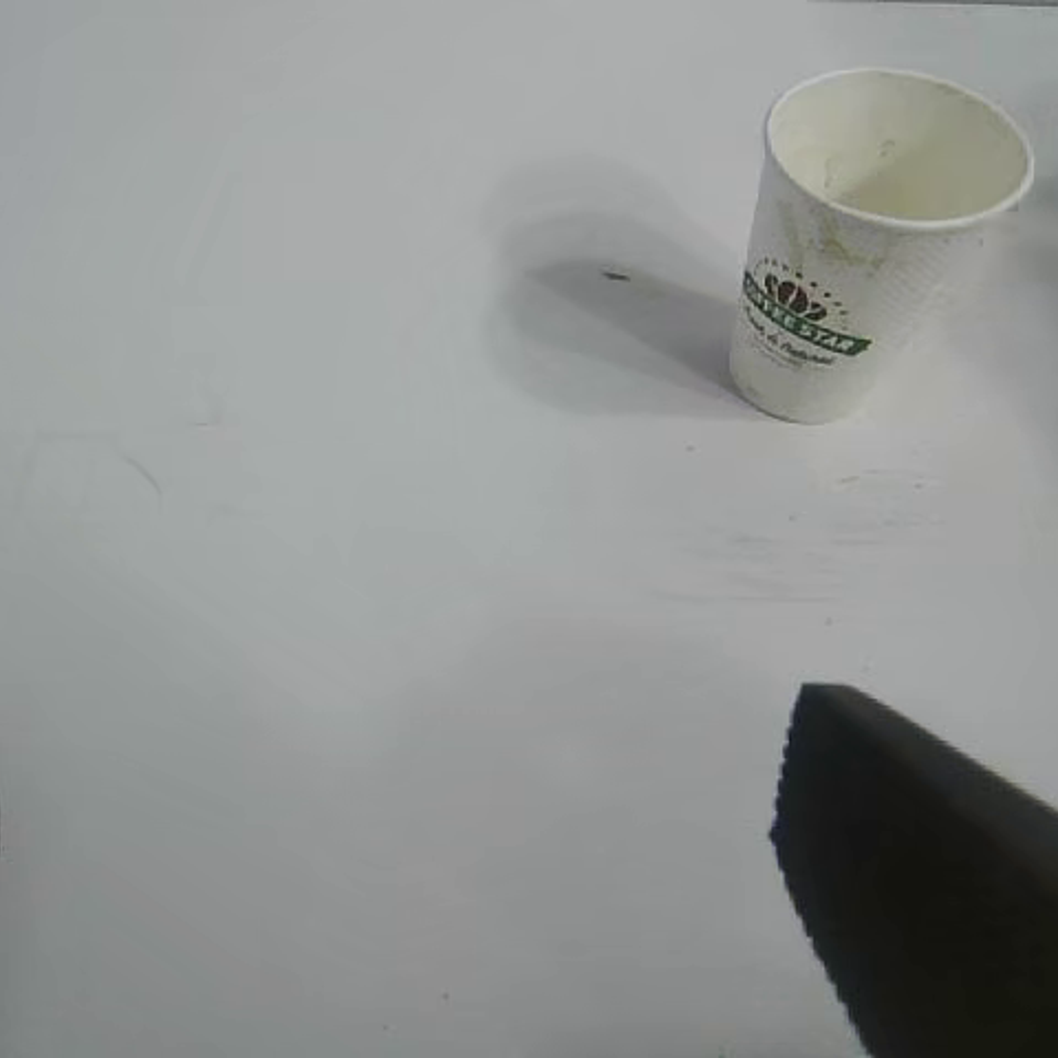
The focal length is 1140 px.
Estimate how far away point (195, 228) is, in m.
0.534
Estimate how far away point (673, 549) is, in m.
0.431
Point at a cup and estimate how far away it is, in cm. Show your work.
Position in the image: (891, 170)
Edges: (861, 400), (911, 73)
Apparent span = √((911 − 861)² + (400 − 73)²) = 331 px
Physical span ≈ 12.3 cm
Depth = focal length × physical span / apparent span = 1140 × 12.3 / 331 = 42.4 cm
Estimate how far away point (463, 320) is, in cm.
50.0
